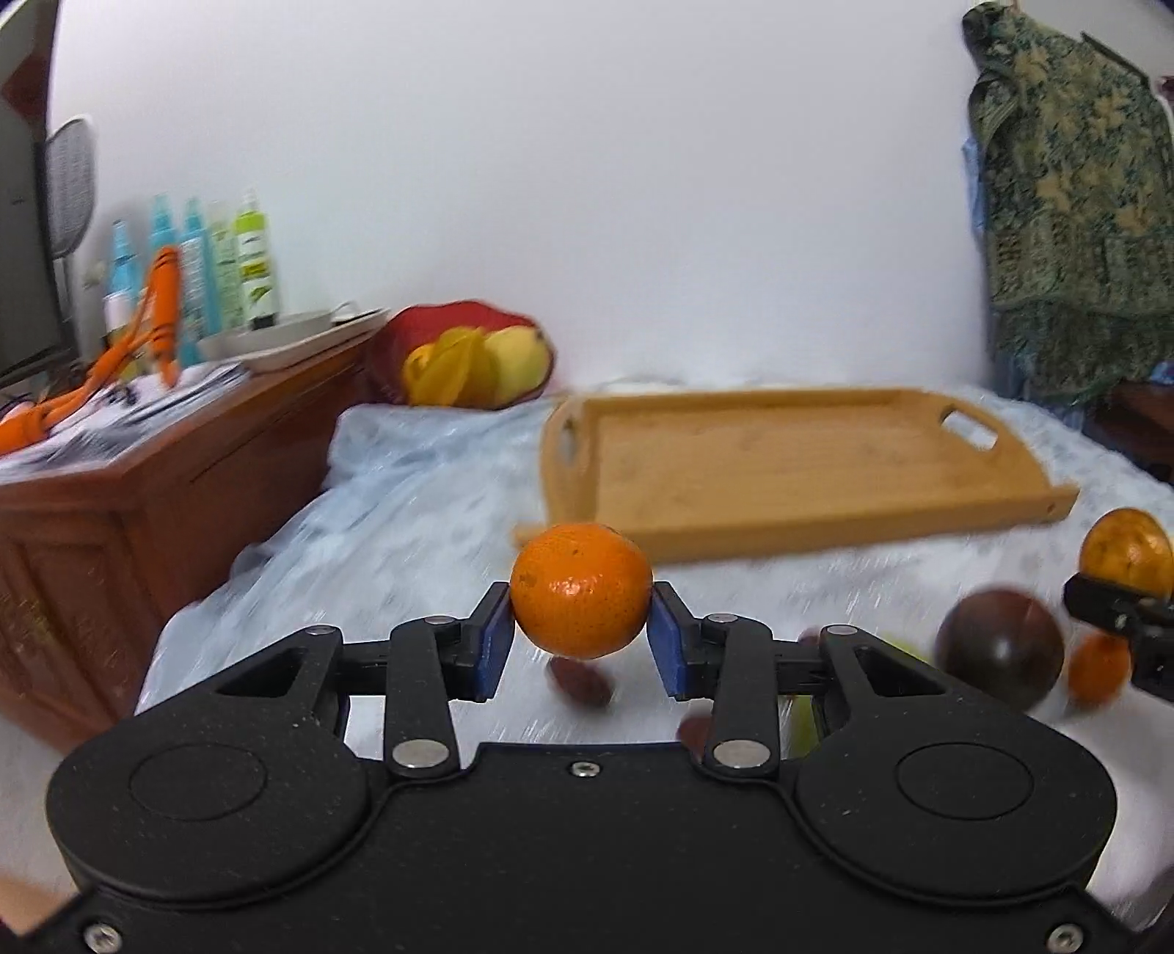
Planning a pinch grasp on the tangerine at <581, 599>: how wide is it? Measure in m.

~0.035 meters.

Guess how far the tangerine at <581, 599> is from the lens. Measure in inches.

~5.0 inches.

